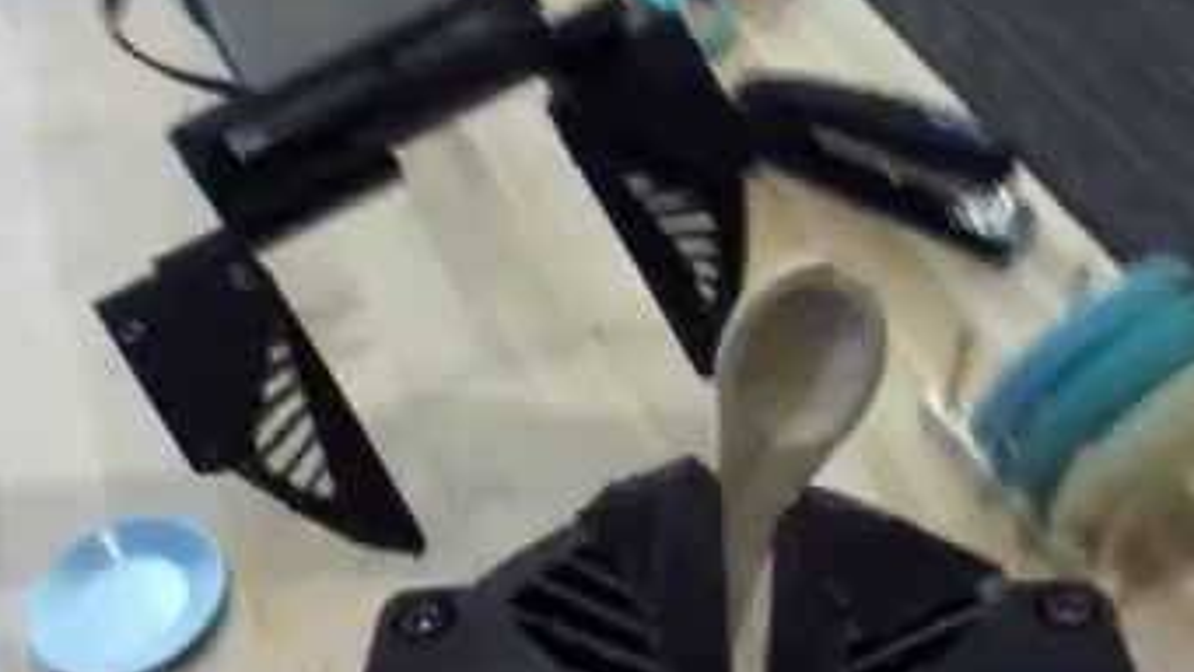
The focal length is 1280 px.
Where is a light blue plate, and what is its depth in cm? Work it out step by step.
Location: (127, 600)
Edge pixels: (26, 602), (225, 602)
Apparent size = 225 - 26 = 199 px
Real size ≈ 8.2 cm
Depth = focal length · real size / apparent size = 1280 · 8.2 / 199 = 52.7 cm
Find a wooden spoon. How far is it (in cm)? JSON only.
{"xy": [786, 418], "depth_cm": 20.2}
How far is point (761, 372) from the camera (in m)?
0.201
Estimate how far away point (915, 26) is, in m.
2.021
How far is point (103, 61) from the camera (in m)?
0.764
